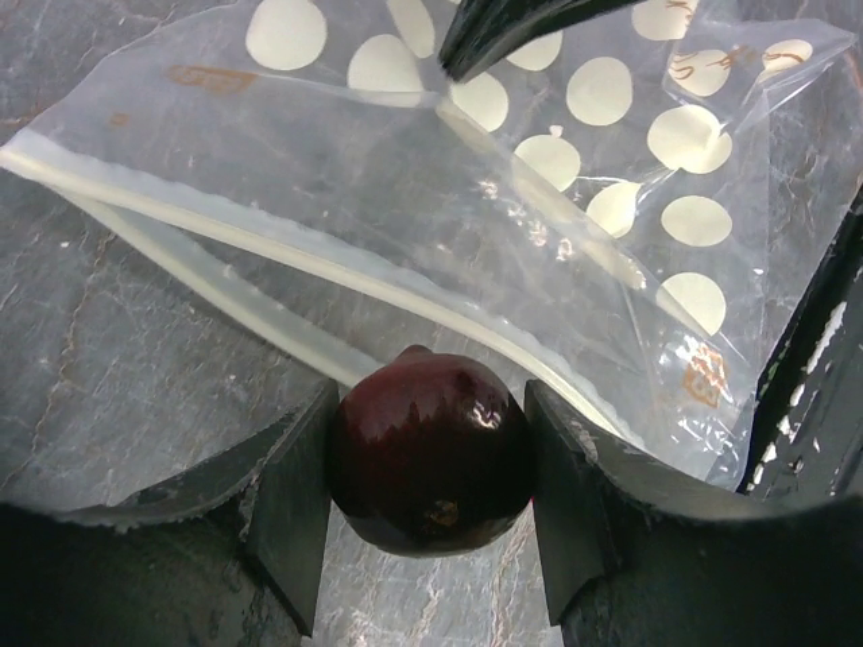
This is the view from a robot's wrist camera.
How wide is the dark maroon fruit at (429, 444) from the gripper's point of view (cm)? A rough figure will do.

About 5 centimetres

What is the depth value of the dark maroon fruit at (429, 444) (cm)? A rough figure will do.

About 12 centimetres

